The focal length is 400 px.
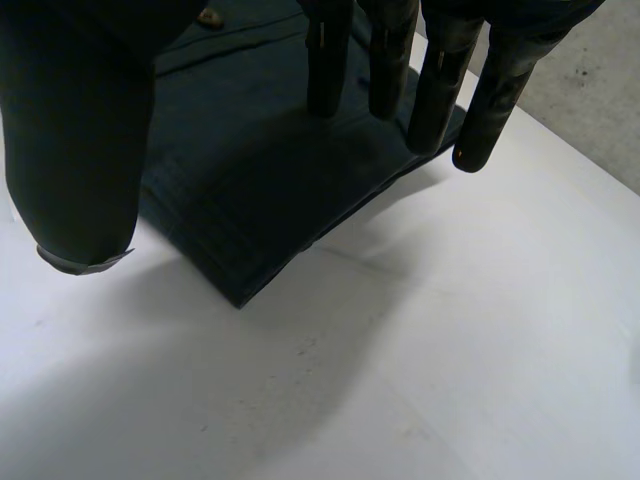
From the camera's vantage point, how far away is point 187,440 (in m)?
0.11

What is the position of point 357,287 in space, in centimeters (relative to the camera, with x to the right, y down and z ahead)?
(1.9, 2.4, 18.5)

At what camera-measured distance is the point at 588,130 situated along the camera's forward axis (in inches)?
20.92

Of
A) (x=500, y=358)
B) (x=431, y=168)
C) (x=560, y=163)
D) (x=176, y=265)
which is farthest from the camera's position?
(x=560, y=163)

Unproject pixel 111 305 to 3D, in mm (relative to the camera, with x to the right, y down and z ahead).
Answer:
(-69, 23, 132)

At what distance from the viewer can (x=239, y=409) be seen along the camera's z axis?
12.6 cm

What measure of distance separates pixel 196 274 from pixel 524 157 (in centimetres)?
39.1

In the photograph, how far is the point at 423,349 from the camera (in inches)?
6.89

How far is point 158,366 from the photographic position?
125 millimetres

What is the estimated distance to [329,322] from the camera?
0.540 ft

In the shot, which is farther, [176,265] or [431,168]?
[431,168]

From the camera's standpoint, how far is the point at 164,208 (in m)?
0.16

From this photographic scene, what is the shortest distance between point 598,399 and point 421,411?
0.12m

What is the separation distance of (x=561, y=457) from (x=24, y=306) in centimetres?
21.3

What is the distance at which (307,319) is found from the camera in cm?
16.1

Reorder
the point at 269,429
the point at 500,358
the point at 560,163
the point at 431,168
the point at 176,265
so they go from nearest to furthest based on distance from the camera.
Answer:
the point at 269,429 → the point at 176,265 → the point at 500,358 → the point at 431,168 → the point at 560,163

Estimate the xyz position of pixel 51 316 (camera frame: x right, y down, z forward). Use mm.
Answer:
(-83, 25, 122)

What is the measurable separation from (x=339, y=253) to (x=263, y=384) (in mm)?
79

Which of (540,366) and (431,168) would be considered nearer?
(540,366)

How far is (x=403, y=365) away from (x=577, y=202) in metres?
0.33

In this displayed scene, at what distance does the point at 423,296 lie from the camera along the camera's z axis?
0.20 m

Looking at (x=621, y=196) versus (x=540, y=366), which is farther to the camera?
(x=621, y=196)

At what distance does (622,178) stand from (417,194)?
0.43 metres
